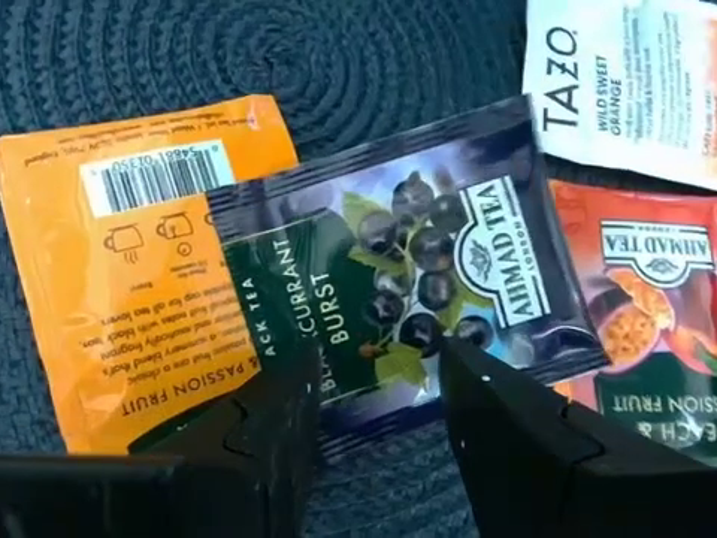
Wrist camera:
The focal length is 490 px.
After img = np.fliplr(img), which side of the dark blackcurrant sachet located at (399,284) is the orange passion fruit sachet located at (145,254) on, left or right? Answer: Right
Which way would you flick the orange passion fruit sachet located at (145,254), left or right from the camera's view, to widen its gap to the white-and-orange sachet located at (638,90)? Answer: Left
If the white-and-orange sachet located at (638,90) tows the dark blackcurrant sachet located at (399,284) behind it, which way is the pair heading in the image, left or right? Answer: Right
